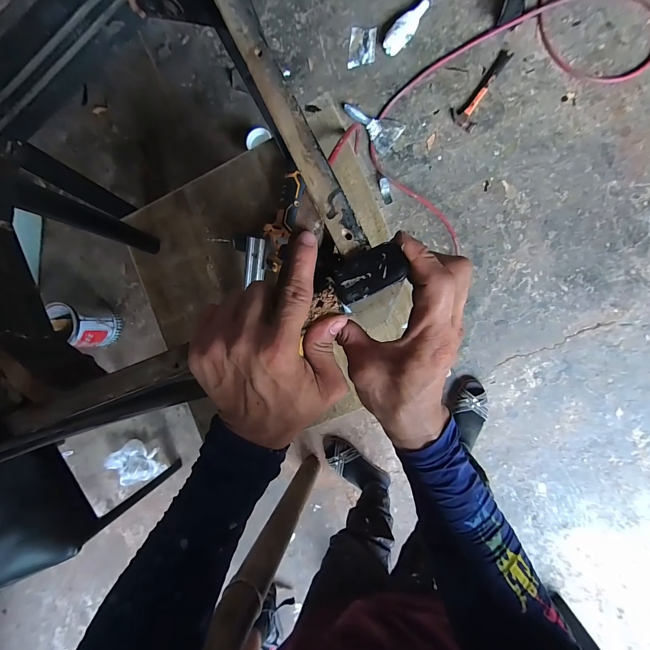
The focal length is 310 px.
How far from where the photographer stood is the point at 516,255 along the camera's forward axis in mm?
1051

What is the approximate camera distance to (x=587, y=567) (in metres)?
1.04

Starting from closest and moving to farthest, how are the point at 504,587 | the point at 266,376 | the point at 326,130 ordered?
the point at 266,376 < the point at 504,587 < the point at 326,130

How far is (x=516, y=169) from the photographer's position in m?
1.05

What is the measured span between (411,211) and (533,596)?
1.06 metres

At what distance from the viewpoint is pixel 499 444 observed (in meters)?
1.06

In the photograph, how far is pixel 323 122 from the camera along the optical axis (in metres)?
0.66

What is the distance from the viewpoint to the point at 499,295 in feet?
3.48

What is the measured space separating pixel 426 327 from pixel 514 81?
1.31 metres

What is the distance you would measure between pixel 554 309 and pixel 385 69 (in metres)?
1.01

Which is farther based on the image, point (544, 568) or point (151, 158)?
point (151, 158)

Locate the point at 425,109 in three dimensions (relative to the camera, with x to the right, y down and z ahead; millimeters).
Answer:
(355, -760, 1108)

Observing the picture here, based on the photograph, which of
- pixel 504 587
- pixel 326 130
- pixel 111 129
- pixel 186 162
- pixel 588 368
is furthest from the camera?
pixel 111 129

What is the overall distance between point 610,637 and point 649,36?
1.95m

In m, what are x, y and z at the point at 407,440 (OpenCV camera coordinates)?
(0.067, 0.093, 0.252)

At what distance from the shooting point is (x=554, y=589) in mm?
1058

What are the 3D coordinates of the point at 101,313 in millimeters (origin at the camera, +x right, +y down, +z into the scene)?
(-847, -43, 1187)

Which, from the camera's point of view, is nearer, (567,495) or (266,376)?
(266,376)

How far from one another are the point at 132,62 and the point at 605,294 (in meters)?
2.03

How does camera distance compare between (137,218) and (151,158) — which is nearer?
(137,218)

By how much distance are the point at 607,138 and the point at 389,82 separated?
0.74m

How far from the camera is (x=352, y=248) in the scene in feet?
0.75

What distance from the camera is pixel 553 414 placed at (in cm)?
102.7
